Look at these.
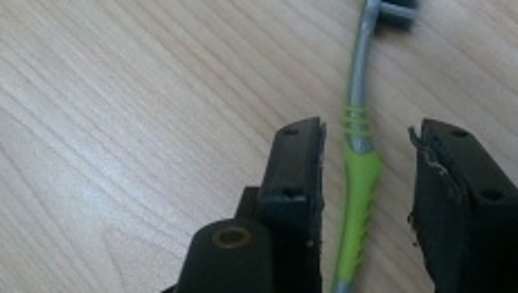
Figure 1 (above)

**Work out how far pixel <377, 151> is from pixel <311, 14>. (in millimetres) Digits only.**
49

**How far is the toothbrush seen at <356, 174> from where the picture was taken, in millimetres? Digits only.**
140

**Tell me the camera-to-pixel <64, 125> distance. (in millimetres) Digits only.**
165

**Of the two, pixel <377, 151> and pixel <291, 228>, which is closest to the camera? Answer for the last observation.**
pixel <291, 228>

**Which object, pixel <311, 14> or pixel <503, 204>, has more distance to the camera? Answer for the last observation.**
pixel <311, 14>

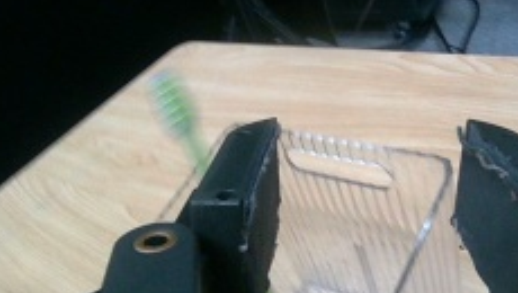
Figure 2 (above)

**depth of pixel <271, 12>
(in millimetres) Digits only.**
1639

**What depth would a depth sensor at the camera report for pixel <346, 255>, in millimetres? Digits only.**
248

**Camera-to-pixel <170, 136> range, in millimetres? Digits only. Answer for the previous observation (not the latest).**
159

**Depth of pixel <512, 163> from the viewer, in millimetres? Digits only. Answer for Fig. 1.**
144

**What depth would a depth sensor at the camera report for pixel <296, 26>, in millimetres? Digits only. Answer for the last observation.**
1735

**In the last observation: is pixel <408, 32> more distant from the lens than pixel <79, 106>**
yes

